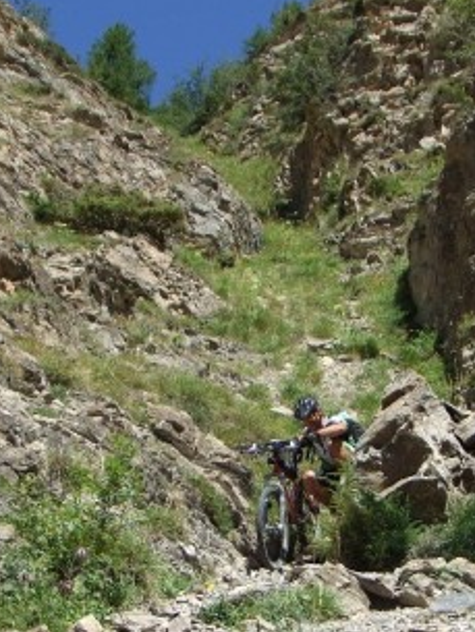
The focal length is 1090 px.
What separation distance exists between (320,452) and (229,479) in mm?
1504

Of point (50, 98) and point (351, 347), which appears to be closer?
point (351, 347)

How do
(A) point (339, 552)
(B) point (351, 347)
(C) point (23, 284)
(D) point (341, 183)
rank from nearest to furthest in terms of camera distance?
(A) point (339, 552)
(C) point (23, 284)
(B) point (351, 347)
(D) point (341, 183)

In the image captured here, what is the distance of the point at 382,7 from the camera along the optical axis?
96.6 ft

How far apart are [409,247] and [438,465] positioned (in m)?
8.70

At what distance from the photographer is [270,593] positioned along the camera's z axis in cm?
643

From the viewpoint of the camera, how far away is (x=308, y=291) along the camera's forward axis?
20080 millimetres

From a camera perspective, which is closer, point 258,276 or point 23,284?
point 23,284

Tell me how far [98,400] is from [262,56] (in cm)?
2802

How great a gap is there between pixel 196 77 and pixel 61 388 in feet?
104

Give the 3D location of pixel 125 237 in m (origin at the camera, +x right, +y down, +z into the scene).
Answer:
(-1.81, -1.26, 18.06)

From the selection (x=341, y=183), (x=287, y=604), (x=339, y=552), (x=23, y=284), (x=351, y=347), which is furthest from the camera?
(x=341, y=183)

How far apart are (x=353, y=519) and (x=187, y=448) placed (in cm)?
237

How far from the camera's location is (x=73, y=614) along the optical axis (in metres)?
6.28

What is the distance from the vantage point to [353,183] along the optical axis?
23.7 m

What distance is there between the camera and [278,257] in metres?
22.1

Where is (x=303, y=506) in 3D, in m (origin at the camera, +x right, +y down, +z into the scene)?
(0.56, 1.61, 9.11)

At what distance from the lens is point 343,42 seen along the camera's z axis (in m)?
29.6

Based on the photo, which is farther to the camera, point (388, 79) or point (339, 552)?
point (388, 79)

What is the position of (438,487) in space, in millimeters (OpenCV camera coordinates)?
(1743, 1486, 9332)

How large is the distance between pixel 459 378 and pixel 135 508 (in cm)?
690

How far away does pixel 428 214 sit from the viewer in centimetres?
1684

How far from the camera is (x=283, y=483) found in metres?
9.05
